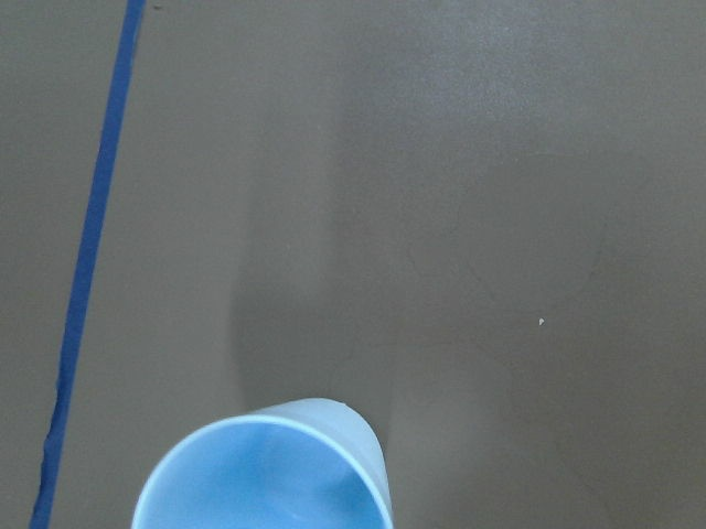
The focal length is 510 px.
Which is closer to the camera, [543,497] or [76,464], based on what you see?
[543,497]

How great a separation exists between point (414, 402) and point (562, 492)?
71mm

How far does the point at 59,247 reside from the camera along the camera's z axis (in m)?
0.25

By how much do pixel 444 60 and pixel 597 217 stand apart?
0.324 ft

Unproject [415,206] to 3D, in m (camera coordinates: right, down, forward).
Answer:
(0.028, -0.026, 0.231)

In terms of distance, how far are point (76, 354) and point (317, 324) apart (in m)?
0.12

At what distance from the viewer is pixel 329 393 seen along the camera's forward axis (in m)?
0.23

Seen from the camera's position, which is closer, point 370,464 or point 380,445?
point 370,464

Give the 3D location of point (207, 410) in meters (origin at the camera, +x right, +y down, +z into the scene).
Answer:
(-0.068, 0.069, 0.237)

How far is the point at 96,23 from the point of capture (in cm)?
25.9

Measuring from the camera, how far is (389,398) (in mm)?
227

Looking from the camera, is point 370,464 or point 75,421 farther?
point 75,421

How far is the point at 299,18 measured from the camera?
0.803 ft

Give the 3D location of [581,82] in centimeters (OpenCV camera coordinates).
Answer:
(10.2, -8.0, 22.6)

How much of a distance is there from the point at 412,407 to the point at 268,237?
10.1 centimetres

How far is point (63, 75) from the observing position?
259 mm

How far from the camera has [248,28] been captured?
248 mm

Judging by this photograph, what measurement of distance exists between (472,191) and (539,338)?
2.80 inches

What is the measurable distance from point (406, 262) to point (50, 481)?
0.20 metres

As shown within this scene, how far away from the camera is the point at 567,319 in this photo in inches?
8.65

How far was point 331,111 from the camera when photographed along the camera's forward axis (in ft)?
0.79

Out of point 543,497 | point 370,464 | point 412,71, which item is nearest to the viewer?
point 370,464

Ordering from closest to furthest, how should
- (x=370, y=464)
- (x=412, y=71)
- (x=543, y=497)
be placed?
1. (x=370, y=464)
2. (x=543, y=497)
3. (x=412, y=71)
